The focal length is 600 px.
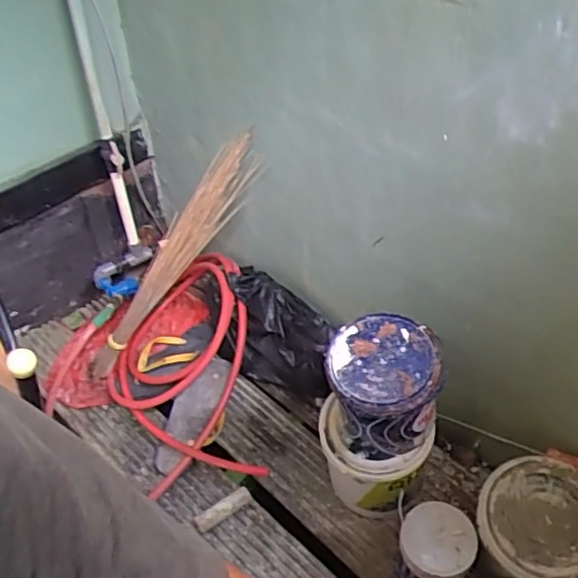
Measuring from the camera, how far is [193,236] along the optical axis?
1.09 m

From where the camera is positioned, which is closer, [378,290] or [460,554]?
[460,554]

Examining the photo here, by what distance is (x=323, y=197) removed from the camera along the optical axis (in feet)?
3.33

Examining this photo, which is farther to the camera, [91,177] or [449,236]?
[91,177]

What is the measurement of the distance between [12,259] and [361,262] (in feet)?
2.28

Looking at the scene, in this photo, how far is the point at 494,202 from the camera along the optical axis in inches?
30.64

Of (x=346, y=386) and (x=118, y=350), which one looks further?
(x=118, y=350)

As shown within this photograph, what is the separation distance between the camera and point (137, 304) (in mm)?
1139

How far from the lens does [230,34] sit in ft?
3.30

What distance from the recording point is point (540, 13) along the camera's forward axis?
1.974 feet

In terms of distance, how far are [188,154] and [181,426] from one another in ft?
1.81

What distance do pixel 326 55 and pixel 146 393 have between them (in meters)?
0.71

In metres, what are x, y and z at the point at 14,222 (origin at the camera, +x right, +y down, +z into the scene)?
(-0.523, -0.126, 1.151)

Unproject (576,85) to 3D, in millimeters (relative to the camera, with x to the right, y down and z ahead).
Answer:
(289, -204, 606)

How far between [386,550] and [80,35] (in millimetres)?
1063

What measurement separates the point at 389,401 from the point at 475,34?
452 millimetres

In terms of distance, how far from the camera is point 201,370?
1188mm

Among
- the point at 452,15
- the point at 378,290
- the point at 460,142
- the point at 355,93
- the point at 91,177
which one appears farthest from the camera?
the point at 91,177

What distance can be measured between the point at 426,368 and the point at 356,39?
44.5 centimetres

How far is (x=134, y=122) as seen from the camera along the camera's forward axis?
120.3cm

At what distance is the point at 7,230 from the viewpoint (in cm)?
115.1

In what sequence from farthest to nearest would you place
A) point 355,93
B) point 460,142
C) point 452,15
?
point 355,93 > point 460,142 > point 452,15

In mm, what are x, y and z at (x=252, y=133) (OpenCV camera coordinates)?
(-61, -262, 1017)
